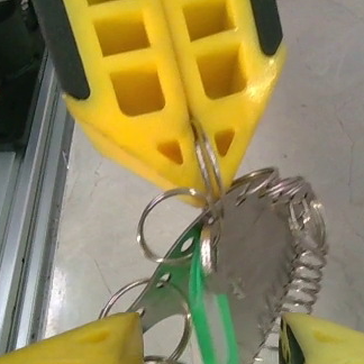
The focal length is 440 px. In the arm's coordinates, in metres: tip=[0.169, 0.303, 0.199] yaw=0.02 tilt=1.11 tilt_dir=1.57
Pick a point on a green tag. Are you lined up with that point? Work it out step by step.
Green tag: pixel (213, 332)
Going straight down, the gripper lands at: (211, 336)
Gap right in the picture ≈ 0.000 m
Gap up in the picture ≈ 0.001 m
Picture right, in the arm's axes = (cos(yaw), sin(yaw)) = (cos(0.02), sin(0.02)) = (1.000, 0.020)
Picture up, in the arm's axes = (-sin(yaw), cos(yaw)) = (-0.020, 1.000)
Move = gap right × picture right + gap up × picture up = 0.000 × (1.000, 0.020) + 0.001 × (-0.020, 1.000) = (0.000, 0.001) m
Target = tip + move = (0.169, 0.303) + (0.000, 0.001) = (0.169, 0.304) m
Distance to move = √(0.000² + 0.001²) = 0.001 m
Lined up (within 0.02 m)? 0.001 < 0.02, so yes
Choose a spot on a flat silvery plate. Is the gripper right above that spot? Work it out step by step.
Flat silvery plate: pixel (246, 242)
Going straight down, the gripper lands at: (211, 336)
Gap right in the picture ≈ 0.008 m
Gap up in the picture ≈ 0.021 m
Picture right, in the arm's axes = (cos(yaw), sin(yaw)) = (cos(0.02), sin(0.02)) = (1.000, 0.020)
Picture up, in the arm's axes = (-sin(yaw), cos(yaw)) = (-0.020, 1.000)
Move = gap right × picture right + gap up × picture up = 0.008 × (1.000, 0.020) + 0.021 × (-0.020, 1.000) = (0.008, 0.021) m
Target = tip + move = (0.169, 0.303) + (0.008, 0.021) = (0.177, 0.324) m
Distance to move = √(0.008² + 0.021²) = 0.022 m
Lined up (within 0.02 m)? 0.022 ≥ 0.02, so no
